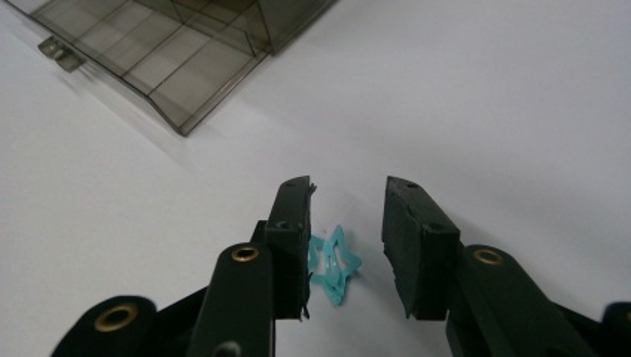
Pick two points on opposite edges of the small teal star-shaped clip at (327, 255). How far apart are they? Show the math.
True span: about 2.5 cm
Edge pixels: (316, 235), (346, 289)
Apparent span = sqrt((346 - 316)^2 + (289 - 235)^2) = 62 px
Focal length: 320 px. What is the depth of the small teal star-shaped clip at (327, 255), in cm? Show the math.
Depth = focal length * true span / apparent span = 320 * 2.5 / 62 = 12.9 cm
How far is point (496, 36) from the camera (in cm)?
17.6
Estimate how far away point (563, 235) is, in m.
0.121
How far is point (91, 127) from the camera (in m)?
0.193
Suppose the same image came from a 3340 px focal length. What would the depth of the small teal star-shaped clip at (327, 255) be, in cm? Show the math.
Depth = focal length * true span / apparent span = 3340 * 2.5 / 62 = 134.7 cm
